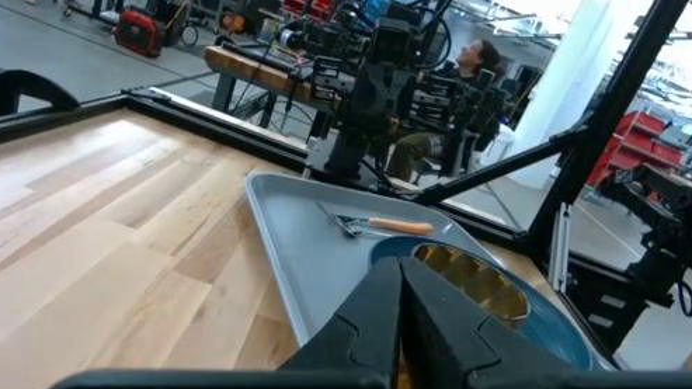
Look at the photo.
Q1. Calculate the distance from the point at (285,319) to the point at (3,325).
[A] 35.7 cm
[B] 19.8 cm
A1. B

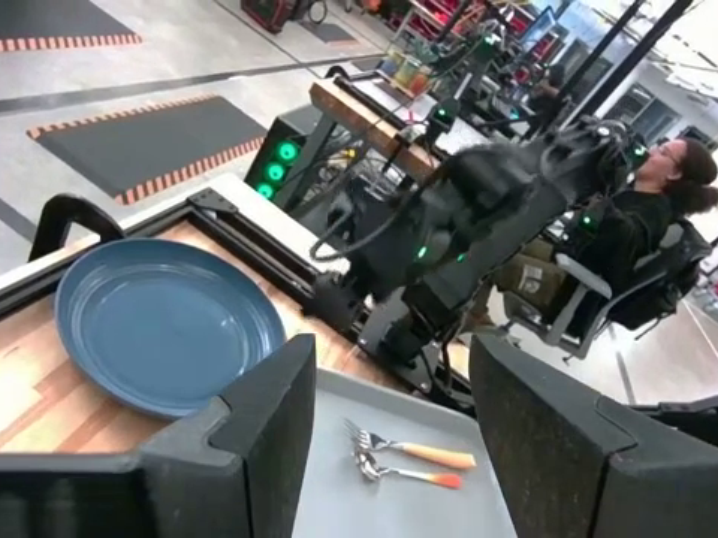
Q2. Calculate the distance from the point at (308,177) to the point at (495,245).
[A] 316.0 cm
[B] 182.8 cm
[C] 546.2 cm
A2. B

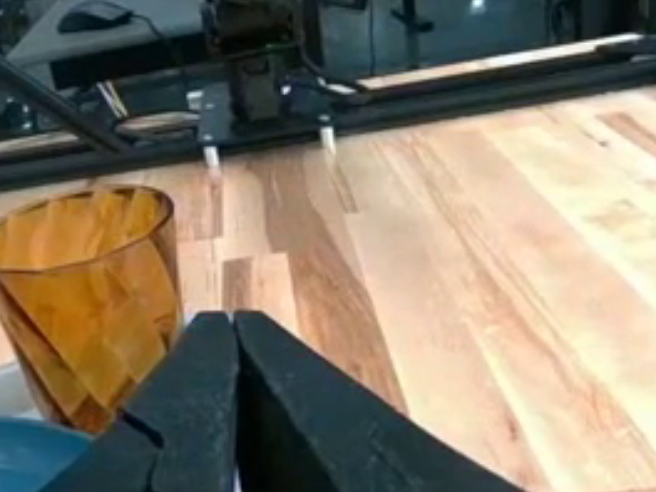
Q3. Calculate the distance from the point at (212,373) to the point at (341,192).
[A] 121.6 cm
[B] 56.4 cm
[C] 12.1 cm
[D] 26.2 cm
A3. B

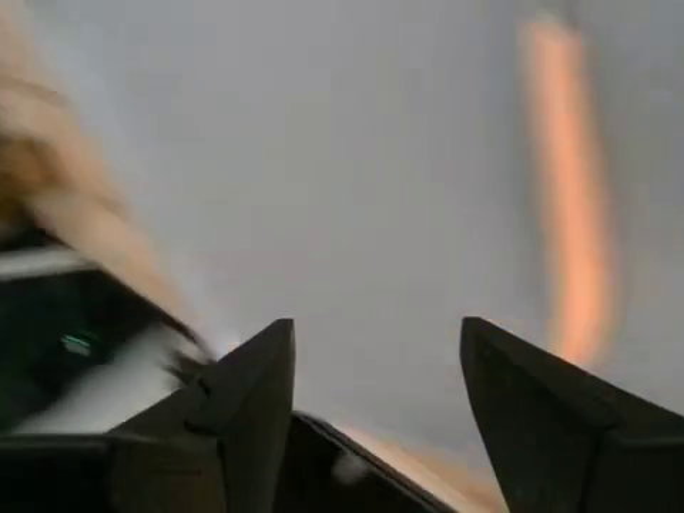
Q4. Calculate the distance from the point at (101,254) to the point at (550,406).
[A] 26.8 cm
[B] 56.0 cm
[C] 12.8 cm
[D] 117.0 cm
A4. B

